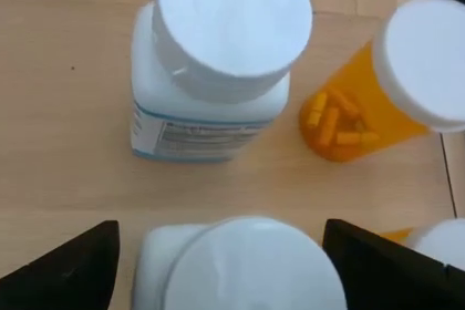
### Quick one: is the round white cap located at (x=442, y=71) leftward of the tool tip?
No.

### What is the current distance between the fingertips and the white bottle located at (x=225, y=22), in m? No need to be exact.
0.06 m.

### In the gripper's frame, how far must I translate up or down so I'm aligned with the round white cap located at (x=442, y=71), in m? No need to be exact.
Up 0.05 m.

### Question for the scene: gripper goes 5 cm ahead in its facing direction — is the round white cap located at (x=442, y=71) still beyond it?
No.

